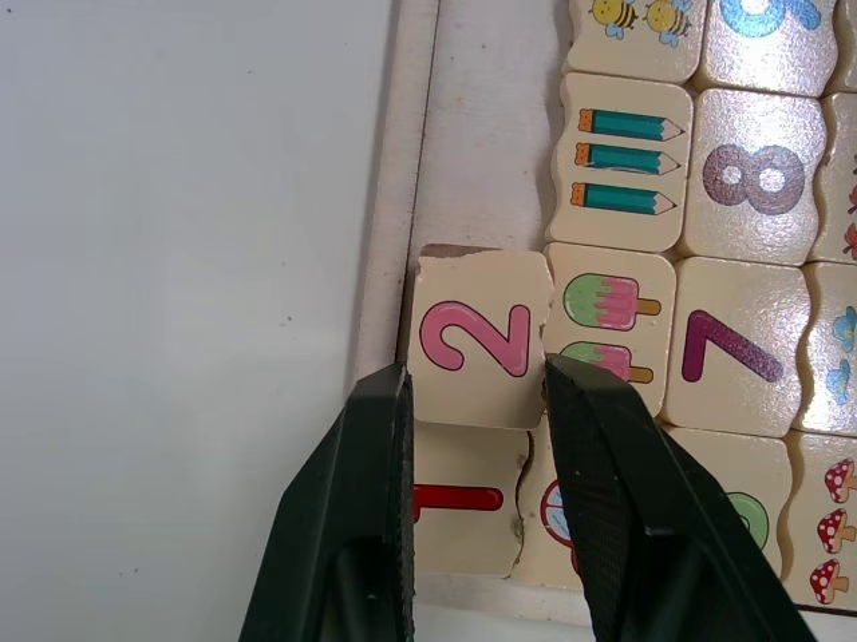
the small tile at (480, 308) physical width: 2.4 cm.
